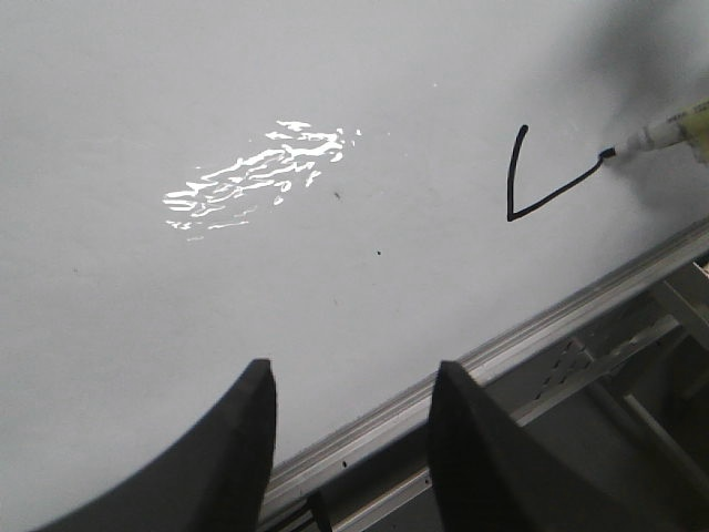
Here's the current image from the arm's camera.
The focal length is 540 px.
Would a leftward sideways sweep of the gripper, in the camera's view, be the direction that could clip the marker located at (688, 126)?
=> no
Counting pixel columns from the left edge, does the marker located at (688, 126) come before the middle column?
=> no
